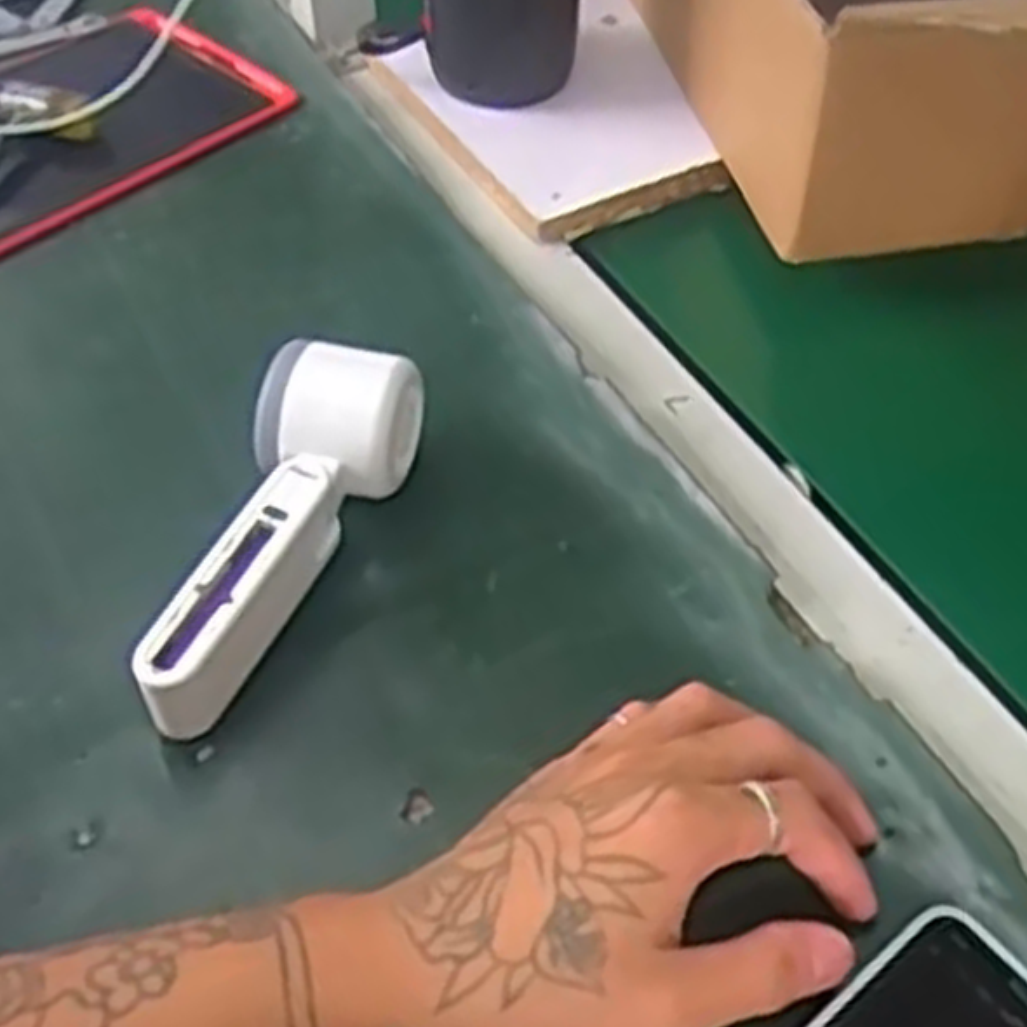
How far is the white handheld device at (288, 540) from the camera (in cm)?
52.0
